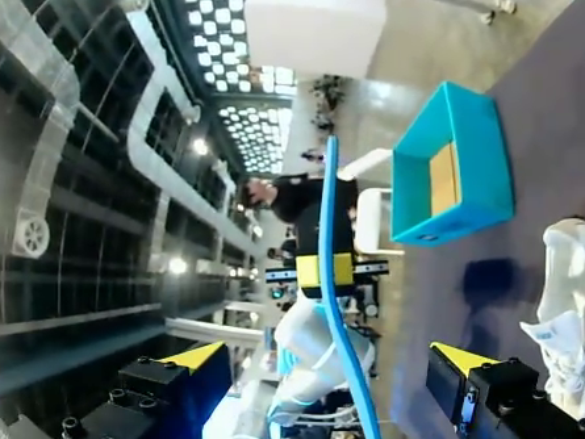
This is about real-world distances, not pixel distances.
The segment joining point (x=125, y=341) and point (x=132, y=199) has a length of 3.01m.
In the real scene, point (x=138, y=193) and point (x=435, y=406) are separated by 6.39m, point to point.
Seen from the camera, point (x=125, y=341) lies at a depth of 4.71m.
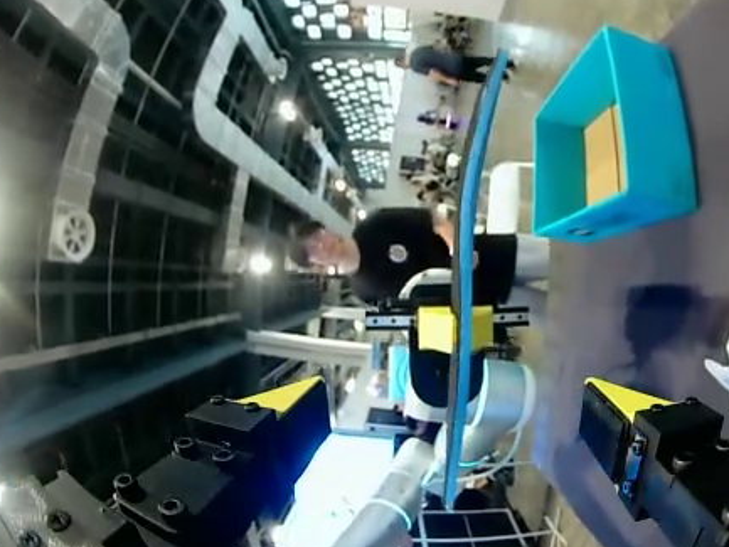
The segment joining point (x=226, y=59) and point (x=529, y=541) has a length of 7.51m.
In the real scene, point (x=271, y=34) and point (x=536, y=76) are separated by 5.47m, point to point.
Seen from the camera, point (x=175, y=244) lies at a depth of 5.26m.
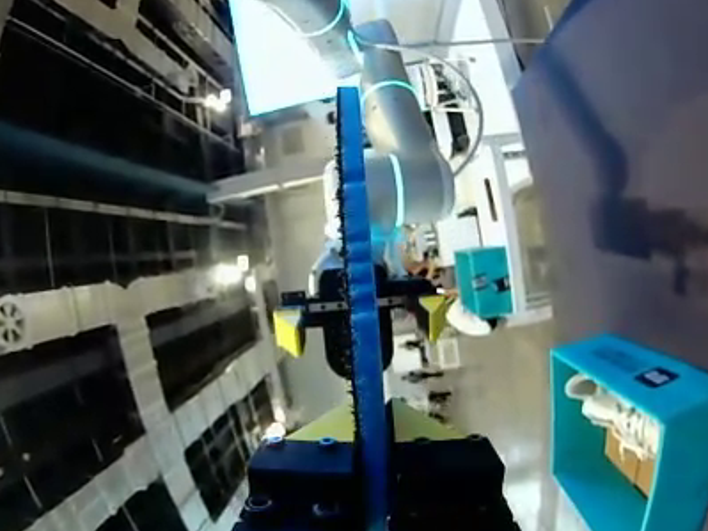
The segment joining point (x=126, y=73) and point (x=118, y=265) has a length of 3.34m.
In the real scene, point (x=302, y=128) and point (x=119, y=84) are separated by 3.86m, point to point.
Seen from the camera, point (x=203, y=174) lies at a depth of 7.23m.
